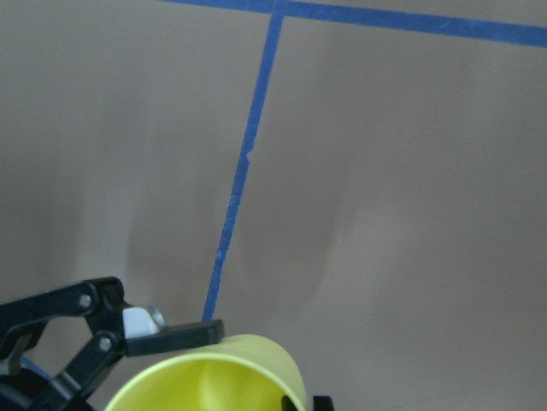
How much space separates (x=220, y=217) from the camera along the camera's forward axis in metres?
0.316

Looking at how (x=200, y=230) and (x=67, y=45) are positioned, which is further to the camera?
(x=67, y=45)

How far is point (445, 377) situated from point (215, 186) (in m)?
0.210

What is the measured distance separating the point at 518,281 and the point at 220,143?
22.1 centimetres

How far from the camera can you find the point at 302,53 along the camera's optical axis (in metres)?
0.274

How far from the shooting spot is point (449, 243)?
0.244m

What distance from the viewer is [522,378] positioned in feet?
0.768

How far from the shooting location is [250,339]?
0.589 feet

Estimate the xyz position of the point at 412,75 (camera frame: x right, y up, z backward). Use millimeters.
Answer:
(86, 80, -245)

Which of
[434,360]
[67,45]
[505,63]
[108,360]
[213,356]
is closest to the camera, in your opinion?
[213,356]

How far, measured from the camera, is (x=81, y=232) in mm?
382

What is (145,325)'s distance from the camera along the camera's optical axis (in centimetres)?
17.3

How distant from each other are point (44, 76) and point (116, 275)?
0.205 meters

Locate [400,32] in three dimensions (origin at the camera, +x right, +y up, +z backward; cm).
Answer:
(7.9, 10.7, -24.6)

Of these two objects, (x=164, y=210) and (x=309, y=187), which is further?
(x=164, y=210)

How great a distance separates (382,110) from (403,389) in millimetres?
186

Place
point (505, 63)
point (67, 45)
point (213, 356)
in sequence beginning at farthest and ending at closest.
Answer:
point (67, 45), point (505, 63), point (213, 356)

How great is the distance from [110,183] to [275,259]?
6.78 inches

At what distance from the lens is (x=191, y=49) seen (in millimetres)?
310

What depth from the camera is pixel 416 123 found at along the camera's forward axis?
0.808 ft

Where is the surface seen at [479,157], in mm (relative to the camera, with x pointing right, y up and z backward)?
(122, 27, -233)

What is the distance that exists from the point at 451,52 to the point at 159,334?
22.3 centimetres

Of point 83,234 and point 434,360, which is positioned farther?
point 83,234
